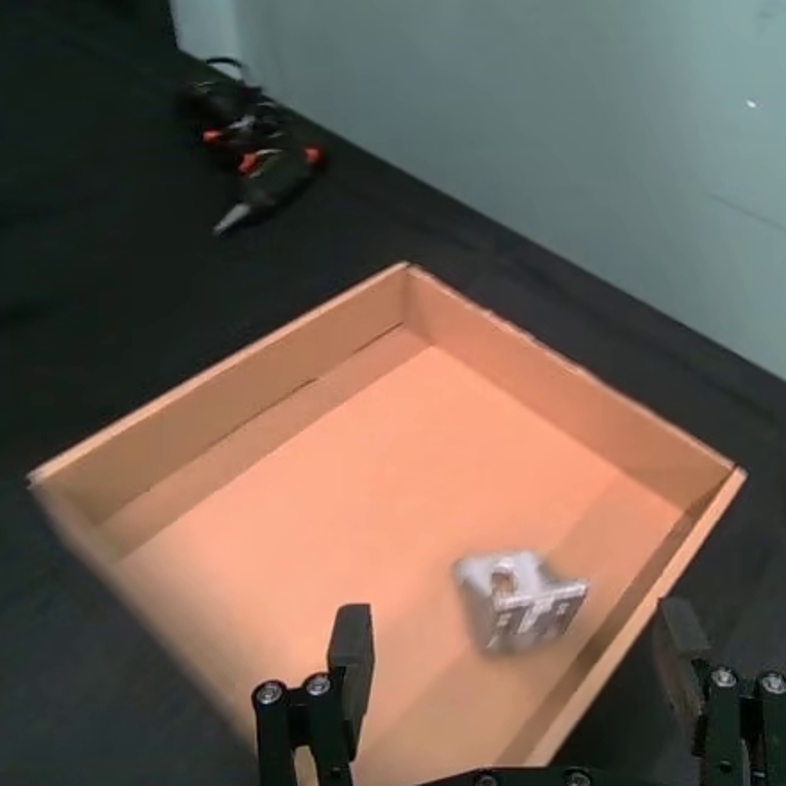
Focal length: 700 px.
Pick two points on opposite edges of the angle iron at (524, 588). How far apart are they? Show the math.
True size ≈ 3.8 cm
Edge pixels: (512, 553), (542, 642)
Size in the image = sqrt((542 - 512)^2 + (642 - 553)^2) = 94 px
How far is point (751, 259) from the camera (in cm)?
67.1
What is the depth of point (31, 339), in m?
0.36
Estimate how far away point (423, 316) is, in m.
0.38
